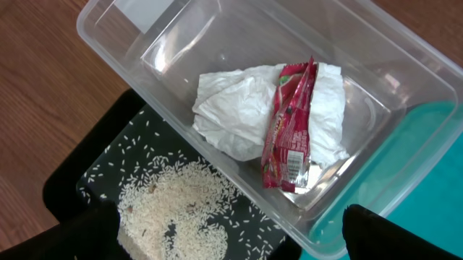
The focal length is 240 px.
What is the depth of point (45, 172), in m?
0.327
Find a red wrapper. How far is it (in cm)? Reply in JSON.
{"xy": [289, 126], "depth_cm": 23.6}
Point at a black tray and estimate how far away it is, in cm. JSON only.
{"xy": [94, 155], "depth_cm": 30.9}
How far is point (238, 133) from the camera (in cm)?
23.5
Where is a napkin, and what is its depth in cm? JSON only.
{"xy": [224, 107], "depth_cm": 23.5}
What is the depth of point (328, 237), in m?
0.274
